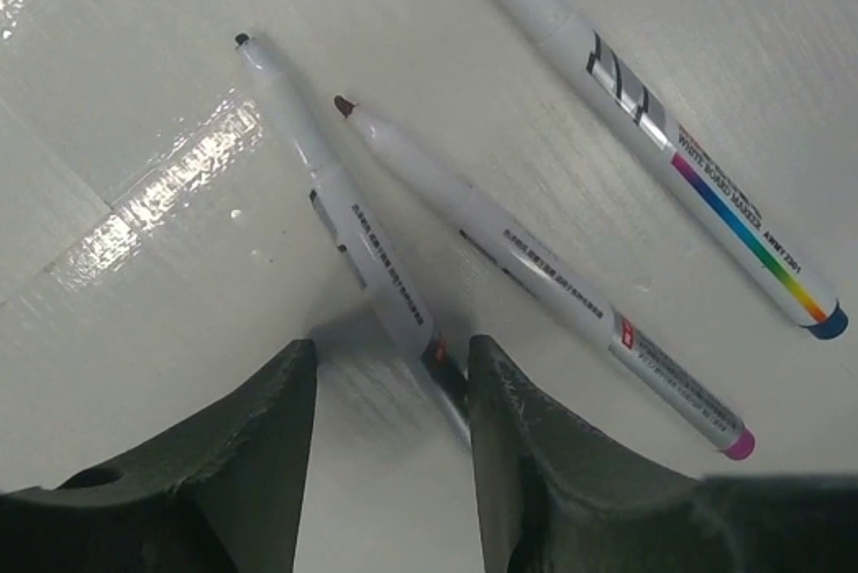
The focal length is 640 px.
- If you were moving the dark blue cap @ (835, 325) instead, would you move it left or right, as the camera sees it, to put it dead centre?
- left
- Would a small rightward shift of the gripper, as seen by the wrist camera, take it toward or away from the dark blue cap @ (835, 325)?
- toward
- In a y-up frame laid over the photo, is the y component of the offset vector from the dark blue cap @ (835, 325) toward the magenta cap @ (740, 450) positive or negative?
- negative
